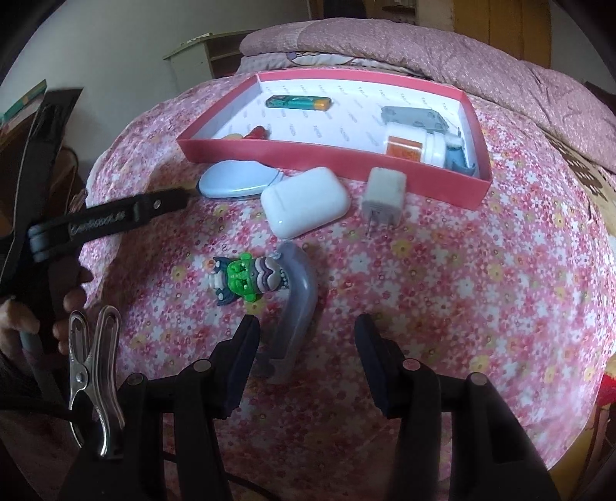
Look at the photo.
Q1. Distance of the light-blue oval case at pixel column 238, row 181 from camera < 390mm? Reply YES or NO.
A1. YES

Q2. Report the depth difference of the red box at pixel column 308, row 154 with respect to the white plug charger at pixel column 384, row 197.
A2. 29mm

Q3. Give the depth of the green battery at pixel column 300, row 102 relative to the camera.
A3. 227mm

Q4. Judging by depth only, is the spot at column 476, row 151 nearer to the viewer than the spot at column 157, row 114? Reply YES or NO.
A4. YES

Q5. Camera-to-white earbud case at pixel column 304, row 200 range?
A5. 145mm

Q6. For the spot at column 138, row 93 and the spot at column 263, row 126, how much farther from the camera is the first?
A6. 694mm

Q7. Out of the spot at column 270, row 320 and the spot at column 265, row 149, which is closer in?
A7. the spot at column 270, row 320

